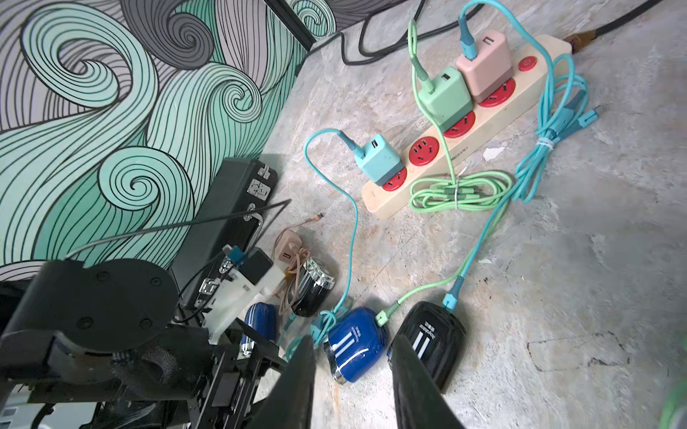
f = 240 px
Q: If the column index for the loose pink charger at [286, 252] were accidentally copied from the power strip at [528, 89], would it be too small or too large, with columns numbered left to right?
A: too large
Q: After rotating the image 180 degrees, is the power strip at [528, 89] on the left or right of the loose pink charger at [286, 252]?
A: left
Q: For a loop over y counting up from 0 in top-left-origin pixel coordinates, which is reached first, the power strip at [528, 89] or the loose pink charger at [286, 252]?
A: the power strip
Q: In OpenGL-style texture coordinates with v = 0 at the bottom of the image, which has the smaller v, the loose pink charger at [286, 252] or the power strip at [528, 89]?
A: the loose pink charger
